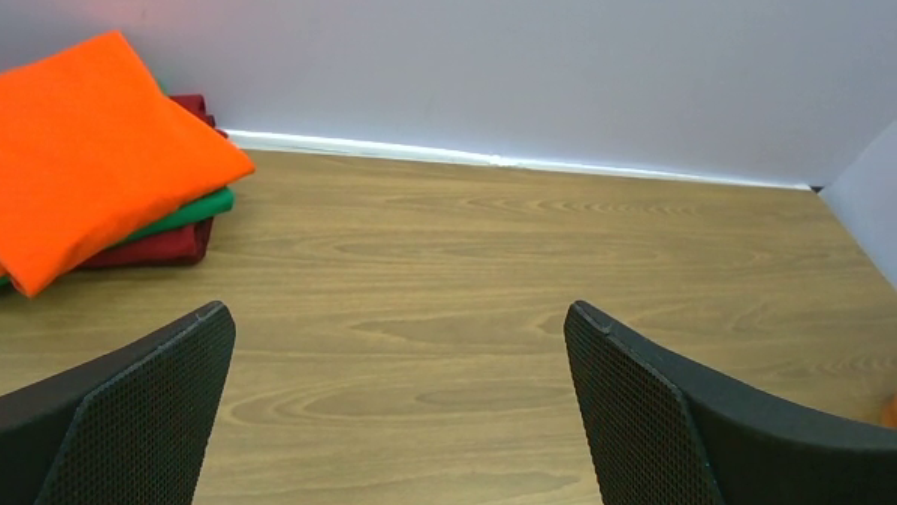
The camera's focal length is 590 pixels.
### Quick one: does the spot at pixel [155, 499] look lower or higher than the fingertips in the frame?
lower

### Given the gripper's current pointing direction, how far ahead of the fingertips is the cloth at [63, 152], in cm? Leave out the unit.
27.2

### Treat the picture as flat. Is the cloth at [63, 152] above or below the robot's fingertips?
above

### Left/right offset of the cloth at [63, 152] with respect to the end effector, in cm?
27.8 to the left

